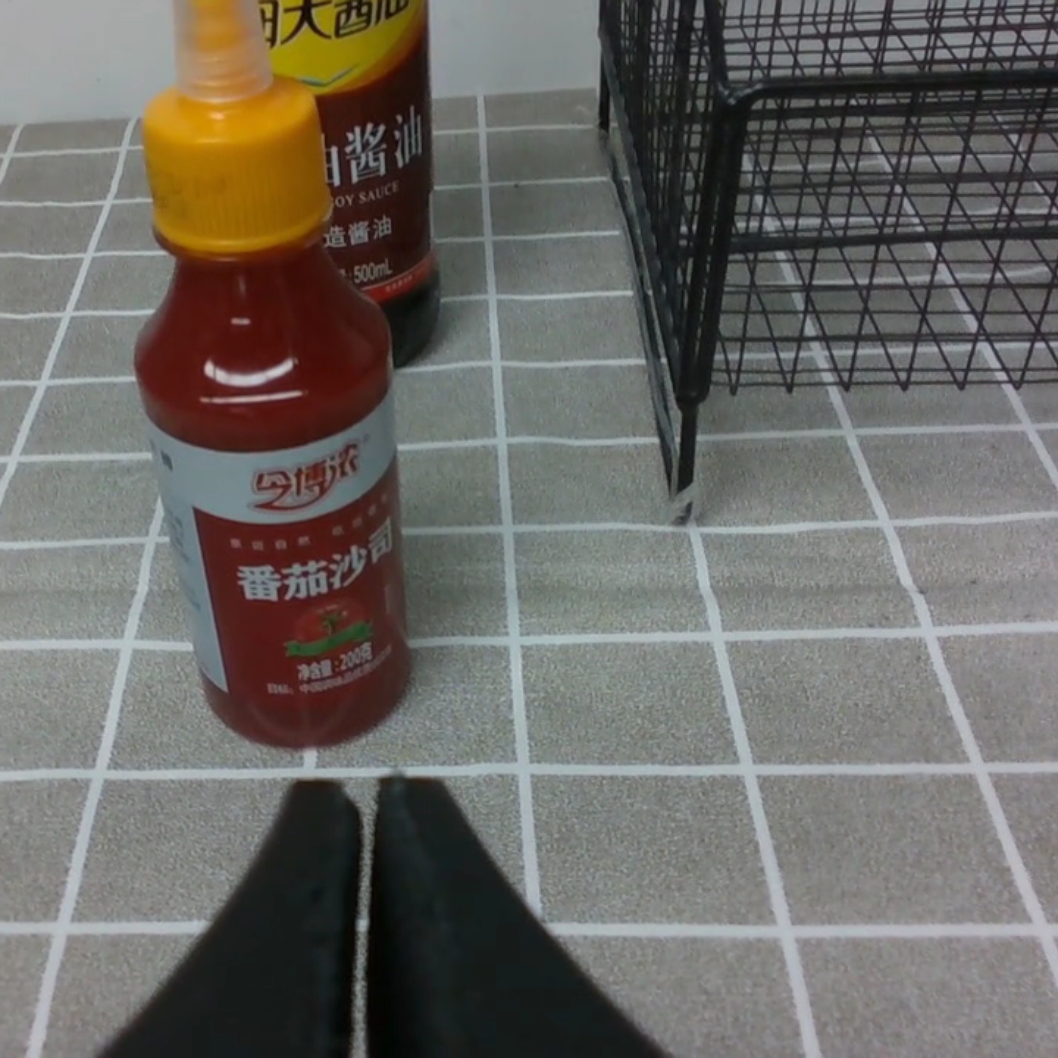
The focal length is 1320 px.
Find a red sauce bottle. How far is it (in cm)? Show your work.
Position in the image: (281, 440)
Endpoints: (138, 380), (391, 366)
Apparent size = √((391 - 138)² + (380 - 366)²) = 253 px
Actual size ≈ 5.0 cm
Depth = focal length × actual size / apparent size = 1320 × 5.0 / 253 = 26.1 cm
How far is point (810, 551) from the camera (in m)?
0.353
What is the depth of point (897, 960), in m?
0.261
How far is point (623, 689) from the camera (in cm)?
32.0
